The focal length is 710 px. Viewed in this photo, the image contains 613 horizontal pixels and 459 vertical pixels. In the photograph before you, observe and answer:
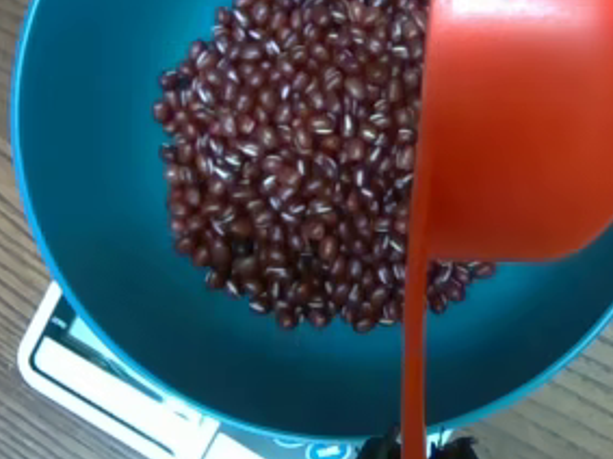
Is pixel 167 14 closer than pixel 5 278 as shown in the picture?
Yes

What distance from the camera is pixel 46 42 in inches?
7.60

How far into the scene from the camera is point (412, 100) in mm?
219

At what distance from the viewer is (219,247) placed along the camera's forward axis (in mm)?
221

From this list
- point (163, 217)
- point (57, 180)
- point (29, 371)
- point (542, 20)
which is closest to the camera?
point (542, 20)

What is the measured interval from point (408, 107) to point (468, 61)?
0.131m

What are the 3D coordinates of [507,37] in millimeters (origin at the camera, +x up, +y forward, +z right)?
(25, 88, 26)

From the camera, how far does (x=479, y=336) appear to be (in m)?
0.204

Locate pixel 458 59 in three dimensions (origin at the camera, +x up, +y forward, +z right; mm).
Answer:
(22, 89, 20)

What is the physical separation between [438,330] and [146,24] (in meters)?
0.128

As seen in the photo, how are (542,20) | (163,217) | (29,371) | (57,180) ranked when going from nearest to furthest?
1. (542,20)
2. (57,180)
3. (163,217)
4. (29,371)

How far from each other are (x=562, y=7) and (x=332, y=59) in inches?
5.48

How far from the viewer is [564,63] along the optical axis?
8.8cm

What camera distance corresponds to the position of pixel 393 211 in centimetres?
21.9

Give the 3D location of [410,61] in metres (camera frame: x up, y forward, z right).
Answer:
(0.053, 0.219, 0.033)

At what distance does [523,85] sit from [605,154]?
1.6cm

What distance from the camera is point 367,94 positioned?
218 mm

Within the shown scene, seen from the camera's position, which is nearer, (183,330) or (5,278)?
(183,330)

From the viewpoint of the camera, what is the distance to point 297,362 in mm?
209

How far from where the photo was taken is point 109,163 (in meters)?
0.212

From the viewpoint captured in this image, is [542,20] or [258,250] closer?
[542,20]

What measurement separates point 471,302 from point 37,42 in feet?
0.463

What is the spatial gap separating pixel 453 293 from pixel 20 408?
0.179 metres
